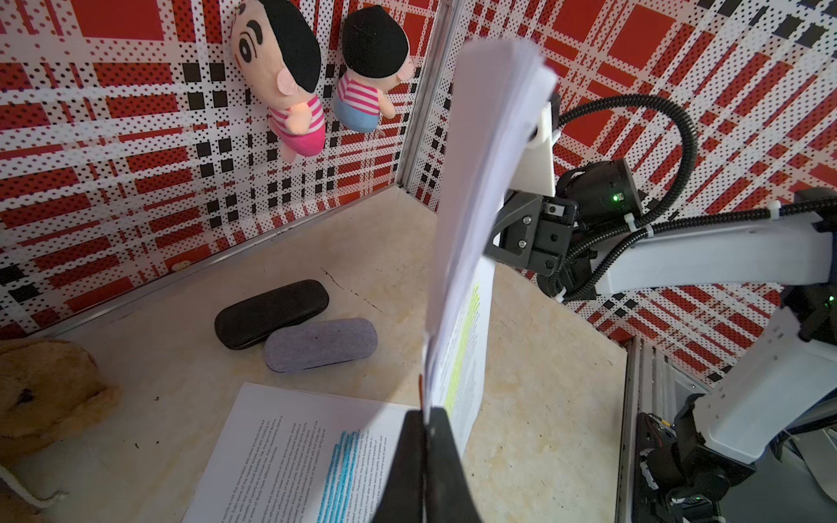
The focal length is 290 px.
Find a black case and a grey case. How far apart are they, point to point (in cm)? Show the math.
Black case: at (292, 303), depth ~ 46.3 cm
Grey case: at (318, 344), depth ~ 42.7 cm
Gap in the image plane ~ 7.3 cm
Depth gap = 46.3 - 42.7 = 3.6 cm
Straight-line distance = sqrt(gap in the image plane**2 + depth gap**2) = sqrt(7.3**2 + 3.6**2) = 8.1 cm
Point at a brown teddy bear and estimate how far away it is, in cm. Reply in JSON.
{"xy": [76, 405], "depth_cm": 29.4}
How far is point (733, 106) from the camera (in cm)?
48.3
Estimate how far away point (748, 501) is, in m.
0.512
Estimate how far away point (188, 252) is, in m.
0.511
